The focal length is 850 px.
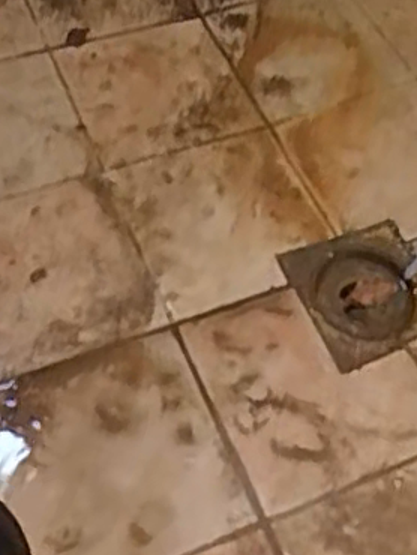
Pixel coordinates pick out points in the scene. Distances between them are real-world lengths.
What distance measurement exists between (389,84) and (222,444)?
14.45 inches

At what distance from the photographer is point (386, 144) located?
28.18 inches

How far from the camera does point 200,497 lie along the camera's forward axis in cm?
54.7

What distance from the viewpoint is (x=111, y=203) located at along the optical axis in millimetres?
659

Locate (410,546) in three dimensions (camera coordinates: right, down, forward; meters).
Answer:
(0.123, 0.162, 0.537)

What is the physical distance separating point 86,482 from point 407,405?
22.1 centimetres

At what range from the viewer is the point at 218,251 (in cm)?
64.9

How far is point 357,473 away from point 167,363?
0.475 ft

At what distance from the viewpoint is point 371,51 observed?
771 mm

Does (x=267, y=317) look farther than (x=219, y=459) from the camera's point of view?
Yes

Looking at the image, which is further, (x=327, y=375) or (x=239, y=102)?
(x=239, y=102)

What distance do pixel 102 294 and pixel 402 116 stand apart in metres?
0.310

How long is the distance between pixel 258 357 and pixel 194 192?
5.95 inches

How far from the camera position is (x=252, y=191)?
685mm

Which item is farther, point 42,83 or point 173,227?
point 42,83

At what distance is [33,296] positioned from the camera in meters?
0.608

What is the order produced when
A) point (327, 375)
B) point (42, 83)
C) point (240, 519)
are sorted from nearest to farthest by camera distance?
point (240, 519)
point (327, 375)
point (42, 83)

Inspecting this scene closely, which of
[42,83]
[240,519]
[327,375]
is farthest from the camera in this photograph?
[42,83]

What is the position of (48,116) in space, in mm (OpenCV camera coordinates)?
(-133, -134, 698)

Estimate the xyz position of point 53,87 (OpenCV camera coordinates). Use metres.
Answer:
(-0.133, -0.163, 0.718)

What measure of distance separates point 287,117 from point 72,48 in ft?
0.655

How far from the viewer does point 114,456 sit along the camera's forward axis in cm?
55.0

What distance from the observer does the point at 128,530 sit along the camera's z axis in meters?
0.535
